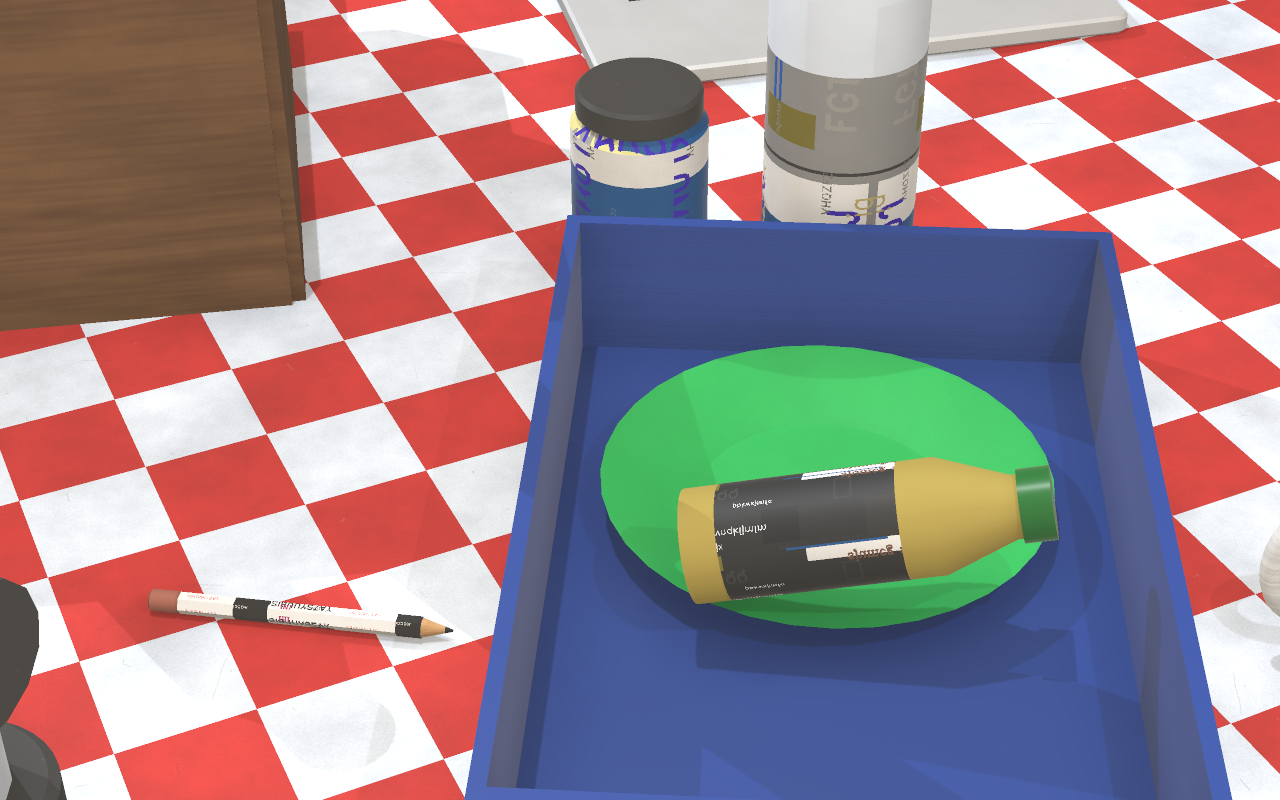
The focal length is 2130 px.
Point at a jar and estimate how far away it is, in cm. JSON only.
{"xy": [639, 141], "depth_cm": 105.1}
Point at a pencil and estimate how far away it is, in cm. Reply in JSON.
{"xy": [293, 614], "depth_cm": 89.8}
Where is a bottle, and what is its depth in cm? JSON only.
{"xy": [855, 526], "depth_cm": 83.7}
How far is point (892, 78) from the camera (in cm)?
98.5
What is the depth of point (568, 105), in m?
1.272
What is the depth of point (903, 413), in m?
1.003
